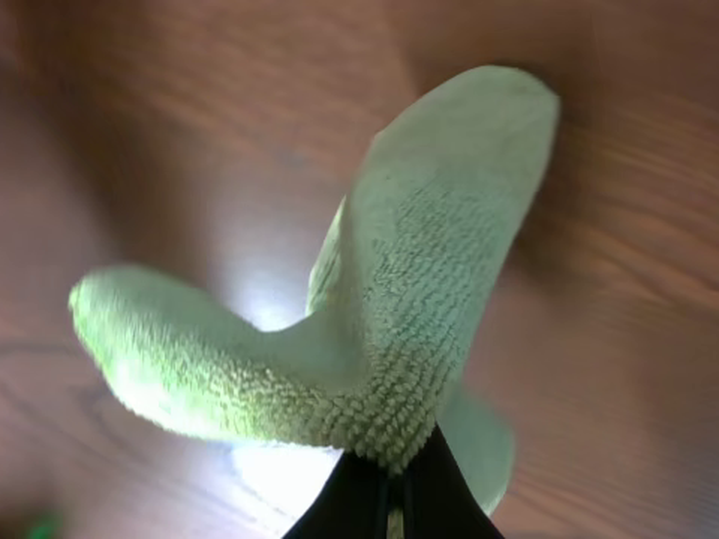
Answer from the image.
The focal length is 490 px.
Q1. How far is pixel 184,87 from me, looking through this camera? Use metres. Answer in JSON.
A1. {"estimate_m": 0.334}

Q2. Pixel 184,72 is how far from pixel 171,180? Use metres. Answer in JSON.
A2. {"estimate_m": 0.073}

Q3. How far from the camera would you say pixel 420,116 is? Use metres. Answer in JSON.
A3. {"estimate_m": 0.299}

Q4. How far is pixel 184,72 from where the picture was taken? Use metres. Answer in JSON.
A4. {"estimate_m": 0.333}

Q5. how far is pixel 583,166 from pixel 420,116 in real life
Use metres. Answer in JSON.
A5. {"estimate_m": 0.113}

Q6. What distance is pixel 583,166 from the camera at? Use metres. Answer in JSON.
A6. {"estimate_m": 0.307}

